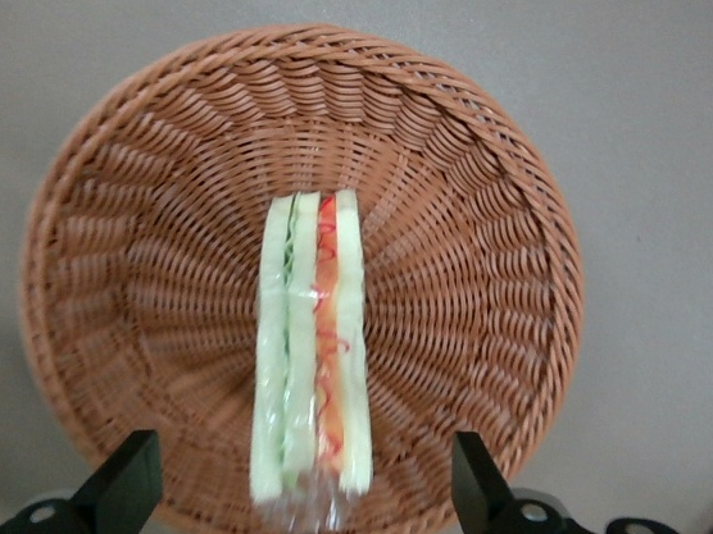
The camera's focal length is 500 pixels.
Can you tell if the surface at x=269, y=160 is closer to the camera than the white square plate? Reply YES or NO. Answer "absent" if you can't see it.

absent

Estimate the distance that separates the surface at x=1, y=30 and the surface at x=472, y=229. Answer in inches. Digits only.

11.2

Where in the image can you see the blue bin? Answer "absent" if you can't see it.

absent

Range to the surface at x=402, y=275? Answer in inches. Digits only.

11.6

